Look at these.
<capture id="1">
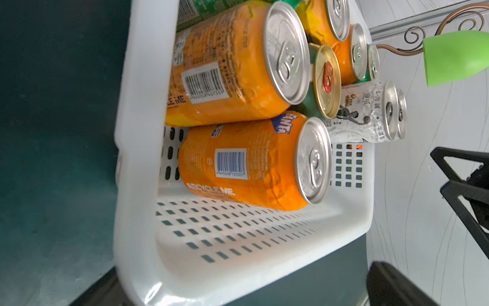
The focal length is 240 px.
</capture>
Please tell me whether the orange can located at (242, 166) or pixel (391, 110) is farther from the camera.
pixel (391, 110)
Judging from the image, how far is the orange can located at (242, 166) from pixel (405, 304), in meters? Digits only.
0.103
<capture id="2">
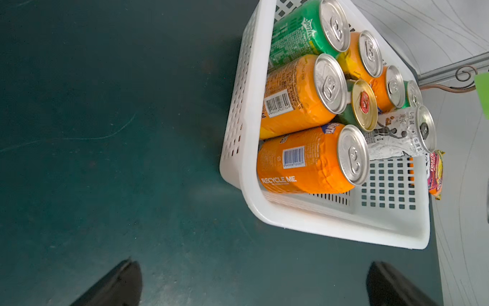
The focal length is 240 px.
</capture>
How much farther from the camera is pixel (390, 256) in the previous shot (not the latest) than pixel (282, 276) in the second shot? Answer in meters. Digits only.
0.397
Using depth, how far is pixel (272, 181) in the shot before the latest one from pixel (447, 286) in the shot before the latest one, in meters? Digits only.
0.780
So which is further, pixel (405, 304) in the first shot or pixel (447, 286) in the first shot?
pixel (447, 286) in the first shot
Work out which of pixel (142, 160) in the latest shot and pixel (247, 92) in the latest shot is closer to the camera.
pixel (247, 92) in the latest shot
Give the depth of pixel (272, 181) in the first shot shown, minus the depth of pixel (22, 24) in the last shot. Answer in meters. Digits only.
-0.042
